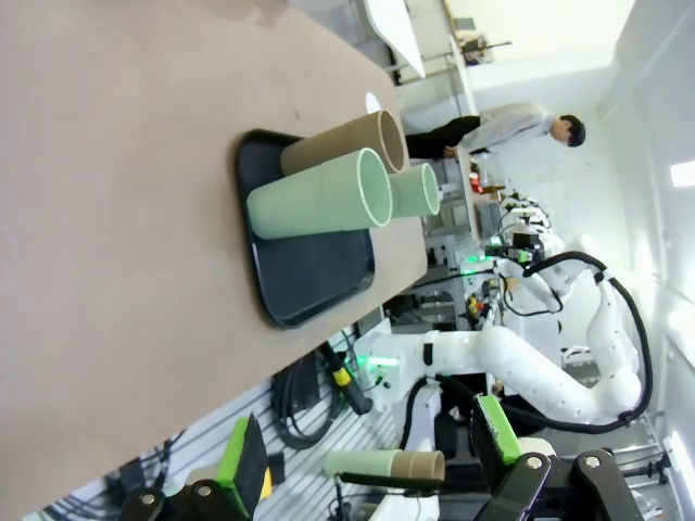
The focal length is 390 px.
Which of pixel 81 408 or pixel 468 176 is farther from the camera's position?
pixel 468 176

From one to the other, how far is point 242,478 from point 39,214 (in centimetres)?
27.1

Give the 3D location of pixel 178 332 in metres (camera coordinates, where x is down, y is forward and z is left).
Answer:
(0.064, 0.357, 0.164)

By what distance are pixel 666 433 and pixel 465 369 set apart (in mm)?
3396

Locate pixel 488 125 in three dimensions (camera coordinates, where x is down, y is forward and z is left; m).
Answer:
(-0.863, 2.209, -0.857)

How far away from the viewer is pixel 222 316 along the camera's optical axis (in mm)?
412

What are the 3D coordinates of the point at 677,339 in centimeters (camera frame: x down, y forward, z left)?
(64.0, 257.6, -290.9)

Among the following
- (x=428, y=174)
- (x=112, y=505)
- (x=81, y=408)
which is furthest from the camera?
(x=428, y=174)

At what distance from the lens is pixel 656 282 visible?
3167 mm

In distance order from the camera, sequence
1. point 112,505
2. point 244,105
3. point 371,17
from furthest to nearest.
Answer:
1. point 371,17
2. point 244,105
3. point 112,505

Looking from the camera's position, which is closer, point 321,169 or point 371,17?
point 321,169

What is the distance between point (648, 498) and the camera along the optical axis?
200.7 cm

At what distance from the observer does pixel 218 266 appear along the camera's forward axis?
0.42 m

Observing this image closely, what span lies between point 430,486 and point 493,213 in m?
2.19

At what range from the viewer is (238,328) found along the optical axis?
1.413 feet

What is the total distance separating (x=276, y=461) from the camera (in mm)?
637

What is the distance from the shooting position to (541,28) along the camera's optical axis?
11.847ft

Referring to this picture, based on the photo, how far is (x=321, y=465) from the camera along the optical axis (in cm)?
77.9

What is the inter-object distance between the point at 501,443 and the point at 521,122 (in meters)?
2.43

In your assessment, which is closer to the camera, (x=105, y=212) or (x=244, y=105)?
(x=105, y=212)

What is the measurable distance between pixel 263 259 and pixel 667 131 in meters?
3.76

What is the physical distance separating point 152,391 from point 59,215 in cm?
17.4

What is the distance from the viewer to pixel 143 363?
1.035 feet
